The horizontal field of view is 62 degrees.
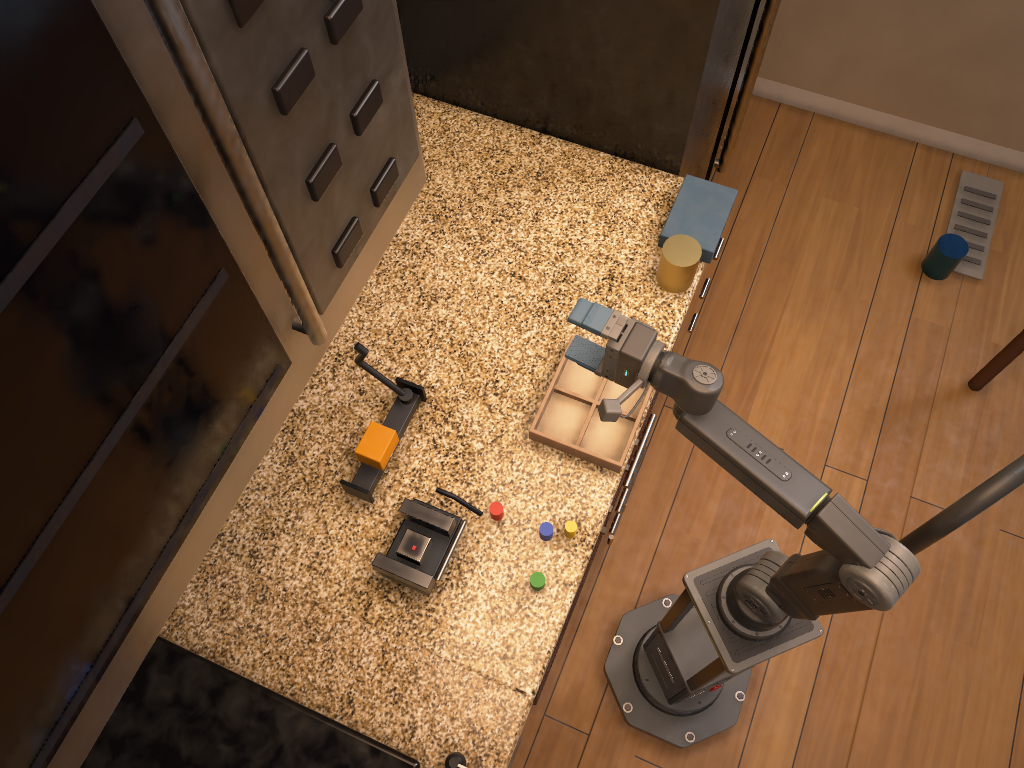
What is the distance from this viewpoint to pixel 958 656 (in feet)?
7.676

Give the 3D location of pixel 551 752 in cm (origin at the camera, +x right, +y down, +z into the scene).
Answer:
(10.5, 98.3, 225.5)

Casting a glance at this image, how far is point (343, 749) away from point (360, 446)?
520 mm

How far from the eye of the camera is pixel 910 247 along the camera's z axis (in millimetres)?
2932

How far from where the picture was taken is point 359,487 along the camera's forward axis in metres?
1.561

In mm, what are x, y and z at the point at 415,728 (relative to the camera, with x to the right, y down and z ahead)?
(-164, 584, 1432)

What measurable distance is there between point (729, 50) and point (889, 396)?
1266 mm

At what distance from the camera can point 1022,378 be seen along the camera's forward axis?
270.5cm

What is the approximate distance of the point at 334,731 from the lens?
1.409m

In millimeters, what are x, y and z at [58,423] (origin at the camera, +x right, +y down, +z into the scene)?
(-361, 31, 672)

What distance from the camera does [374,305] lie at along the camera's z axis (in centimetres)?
179.9

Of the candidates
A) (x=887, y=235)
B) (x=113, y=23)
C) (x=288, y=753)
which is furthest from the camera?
(x=887, y=235)

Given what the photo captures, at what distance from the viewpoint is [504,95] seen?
1.948 metres

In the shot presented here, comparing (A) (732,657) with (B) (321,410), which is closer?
(A) (732,657)

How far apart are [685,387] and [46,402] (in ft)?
2.492

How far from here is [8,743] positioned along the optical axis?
76.0 centimetres

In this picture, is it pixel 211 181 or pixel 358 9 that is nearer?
pixel 211 181

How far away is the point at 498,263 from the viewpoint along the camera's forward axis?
1.839 meters

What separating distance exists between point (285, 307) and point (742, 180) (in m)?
2.462

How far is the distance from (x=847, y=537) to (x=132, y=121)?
91.3 centimetres

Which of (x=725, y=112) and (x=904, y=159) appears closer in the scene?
(x=725, y=112)

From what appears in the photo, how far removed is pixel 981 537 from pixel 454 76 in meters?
1.980

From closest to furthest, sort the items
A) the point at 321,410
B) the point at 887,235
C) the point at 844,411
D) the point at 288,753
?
the point at 288,753, the point at 321,410, the point at 844,411, the point at 887,235
